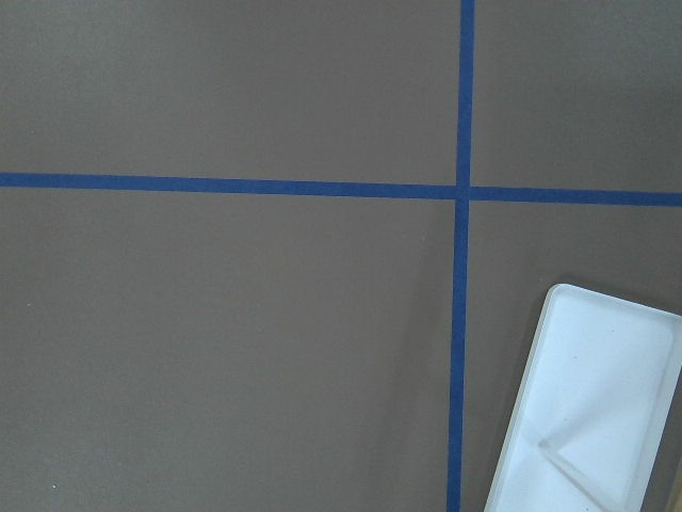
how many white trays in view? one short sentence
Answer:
There is one white tray in view.
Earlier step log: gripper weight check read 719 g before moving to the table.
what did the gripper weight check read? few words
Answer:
719 g
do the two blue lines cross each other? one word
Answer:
Yes
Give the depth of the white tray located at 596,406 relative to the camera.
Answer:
14.0 inches
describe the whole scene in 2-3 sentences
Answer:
A plain grey-brown surface is marked with two blue lines, one running across and one running up and down. At the lower right is a shallow white tray with rounded corners, partly cut off by the frame, with a thin pale stick-like object in it. Most of the surface on the left is empty.
